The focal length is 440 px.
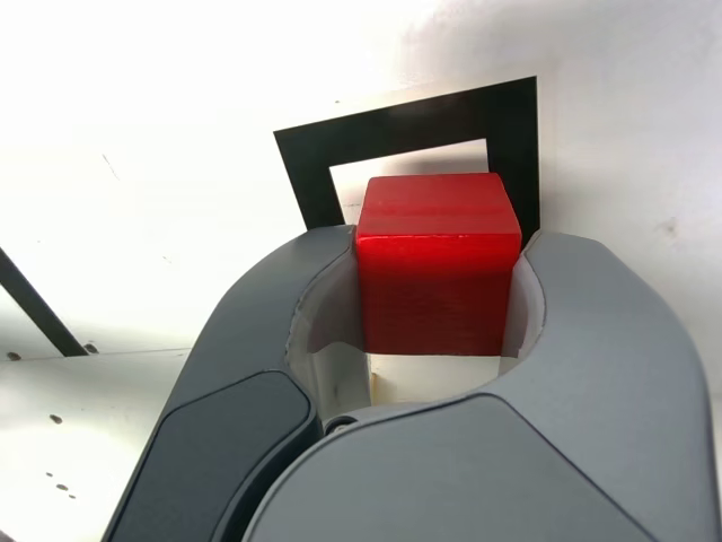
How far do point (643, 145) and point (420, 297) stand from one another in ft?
0.35

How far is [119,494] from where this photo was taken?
0.39m

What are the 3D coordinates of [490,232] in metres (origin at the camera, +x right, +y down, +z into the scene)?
(0.031, -0.009, 0.104)

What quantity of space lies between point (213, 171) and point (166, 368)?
0.14 m

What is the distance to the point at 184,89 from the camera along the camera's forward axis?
168mm

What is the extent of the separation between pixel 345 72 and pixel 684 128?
0.12 m

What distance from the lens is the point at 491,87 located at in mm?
152

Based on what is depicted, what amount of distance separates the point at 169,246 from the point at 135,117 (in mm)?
62

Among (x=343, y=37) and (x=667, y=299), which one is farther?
(x=667, y=299)

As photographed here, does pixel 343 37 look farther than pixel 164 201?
No

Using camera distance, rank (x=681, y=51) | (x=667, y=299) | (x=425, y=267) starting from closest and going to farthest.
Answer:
(x=425, y=267) → (x=681, y=51) → (x=667, y=299)

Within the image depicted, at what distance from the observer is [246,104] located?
0.552 ft

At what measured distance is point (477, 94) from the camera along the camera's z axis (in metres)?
0.15

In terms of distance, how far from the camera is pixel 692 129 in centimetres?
15.0

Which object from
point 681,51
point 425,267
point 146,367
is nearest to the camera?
point 425,267

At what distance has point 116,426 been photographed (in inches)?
12.57

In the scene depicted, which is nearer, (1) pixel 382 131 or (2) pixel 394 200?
(2) pixel 394 200

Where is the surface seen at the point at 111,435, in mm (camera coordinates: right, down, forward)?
(-185, 123, 328)

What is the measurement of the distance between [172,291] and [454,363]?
153 millimetres

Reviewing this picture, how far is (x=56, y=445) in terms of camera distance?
0.35m

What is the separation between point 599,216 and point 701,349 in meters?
0.09

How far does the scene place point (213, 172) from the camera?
18.7cm

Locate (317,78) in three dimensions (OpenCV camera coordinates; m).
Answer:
(-0.015, -0.070, 0.159)
